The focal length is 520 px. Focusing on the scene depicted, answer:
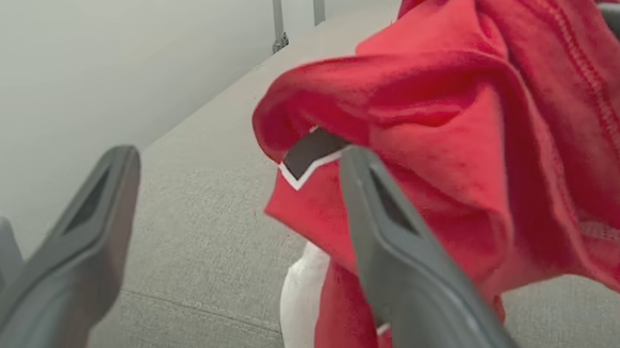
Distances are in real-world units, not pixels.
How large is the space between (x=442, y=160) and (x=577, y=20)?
0.076 m

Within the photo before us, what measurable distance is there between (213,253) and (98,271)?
331 millimetres

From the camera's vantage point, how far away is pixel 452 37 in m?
0.158

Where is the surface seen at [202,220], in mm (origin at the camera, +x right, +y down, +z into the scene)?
(-89, 39, 434)

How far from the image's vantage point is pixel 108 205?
8.4 centimetres

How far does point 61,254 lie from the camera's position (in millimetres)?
76

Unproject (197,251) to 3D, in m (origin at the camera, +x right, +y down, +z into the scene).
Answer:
(-0.088, 0.061, 0.409)

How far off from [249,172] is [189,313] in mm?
150

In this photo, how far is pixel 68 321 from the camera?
0.072m

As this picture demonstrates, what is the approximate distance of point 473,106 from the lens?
14.3 centimetres

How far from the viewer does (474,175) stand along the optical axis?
128 mm

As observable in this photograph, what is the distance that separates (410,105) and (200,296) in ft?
0.925

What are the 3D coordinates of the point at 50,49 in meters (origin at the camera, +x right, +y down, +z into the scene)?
(-0.391, -0.187, 0.737)

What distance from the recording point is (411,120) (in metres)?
0.144

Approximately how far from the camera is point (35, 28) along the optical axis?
0.704 m

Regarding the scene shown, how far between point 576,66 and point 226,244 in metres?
0.296

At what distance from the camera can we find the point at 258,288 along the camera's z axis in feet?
1.230

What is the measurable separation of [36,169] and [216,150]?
0.376m
